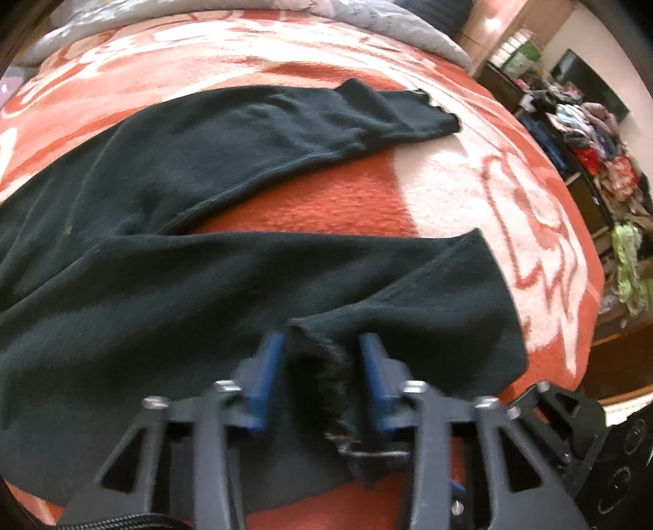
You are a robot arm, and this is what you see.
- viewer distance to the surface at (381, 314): 12.1 cm
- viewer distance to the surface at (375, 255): 16.0 cm
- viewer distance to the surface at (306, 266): 14.9 cm
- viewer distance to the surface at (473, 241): 16.0 cm
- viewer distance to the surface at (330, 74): 30.7 cm
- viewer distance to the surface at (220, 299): 12.7 cm
